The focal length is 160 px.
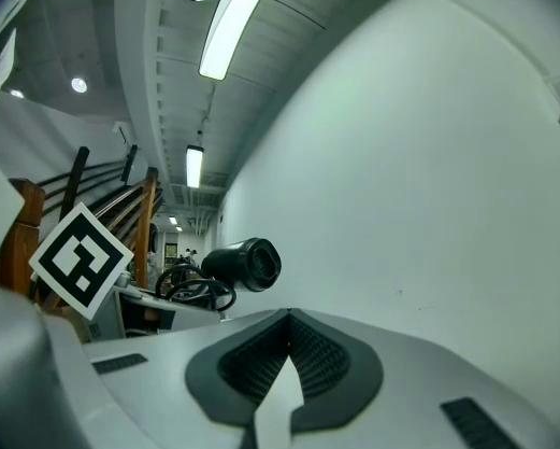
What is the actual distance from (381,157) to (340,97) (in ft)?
1.388

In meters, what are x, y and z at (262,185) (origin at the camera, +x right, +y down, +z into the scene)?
(-0.145, -0.323, 1.328)

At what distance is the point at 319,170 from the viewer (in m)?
0.717

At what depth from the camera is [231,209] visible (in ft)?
7.791

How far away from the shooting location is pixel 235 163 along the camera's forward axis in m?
2.476

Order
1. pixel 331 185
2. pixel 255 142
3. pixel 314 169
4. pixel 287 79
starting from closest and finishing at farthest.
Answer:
pixel 331 185 → pixel 314 169 → pixel 287 79 → pixel 255 142

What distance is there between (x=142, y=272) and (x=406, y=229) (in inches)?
109.98

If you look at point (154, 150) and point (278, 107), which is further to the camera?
point (154, 150)

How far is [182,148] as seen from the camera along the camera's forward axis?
212.6cm

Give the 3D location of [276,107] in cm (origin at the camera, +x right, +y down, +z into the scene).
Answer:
(-3.8, -105.4, 127.3)

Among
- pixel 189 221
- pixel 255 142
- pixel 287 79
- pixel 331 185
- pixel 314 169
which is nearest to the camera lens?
pixel 331 185

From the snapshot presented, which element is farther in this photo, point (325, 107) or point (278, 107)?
point (278, 107)

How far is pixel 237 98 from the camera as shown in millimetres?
1413

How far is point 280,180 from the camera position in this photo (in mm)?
1067

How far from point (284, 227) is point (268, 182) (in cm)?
46.0

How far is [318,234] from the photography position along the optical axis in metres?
0.687

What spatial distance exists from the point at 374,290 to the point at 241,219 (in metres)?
1.597

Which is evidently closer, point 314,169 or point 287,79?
point 314,169

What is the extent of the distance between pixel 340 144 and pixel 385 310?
630 mm

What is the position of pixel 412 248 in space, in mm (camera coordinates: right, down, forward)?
(342, 61, 344)

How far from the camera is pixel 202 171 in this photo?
9.292 feet

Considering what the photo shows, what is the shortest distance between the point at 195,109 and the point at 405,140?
2021 millimetres

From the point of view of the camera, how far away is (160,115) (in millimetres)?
1475
